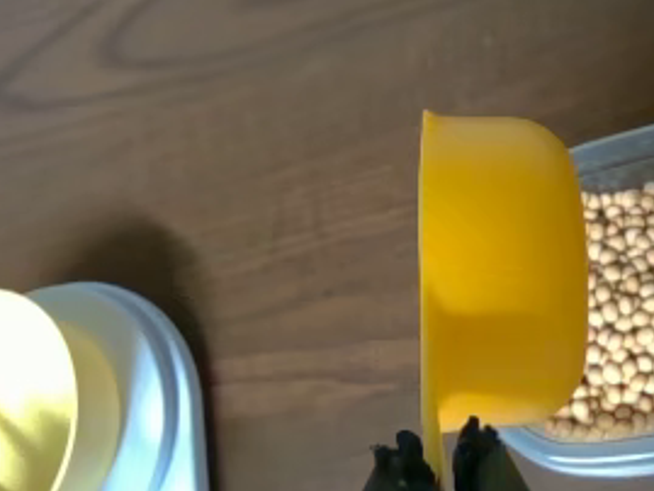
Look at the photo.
Question: Distance of the spot at pixel (288, 295) from the lens? Tell me briefly.
Answer: That's 41.1 cm.

Question: What depth would a depth sensor at the camera report for the spot at pixel (88, 412)? Tell me briefly.
Answer: Around 35.3 cm.

Question: The spot at pixel (15, 78) from the spot at pixel (365, 210), distance? Tell me briefly.
Answer: About 27.3 cm.

Question: How much further from the camera does the spot at pixel (15, 78) appear to be than the spot at pixel (329, 433)? Tell me briefly.
Answer: Around 15.5 cm, I think.

Question: how far is the spot at pixel (288, 295) from the spot at pixel (521, 3) in real life
Tell me briefly.
Answer: My estimate is 19.4 cm.

Question: How far away from the viewer does the spot at pixel (521, 3) sit? Tell me briefly.
Answer: The spot at pixel (521, 3) sits about 40.0 cm away.

Question: If I drew a straight line from the spot at pixel (88, 412) to the spot at pixel (616, 57), how long would it be? Tell me briefly.
Answer: I'd say 29.3 cm.

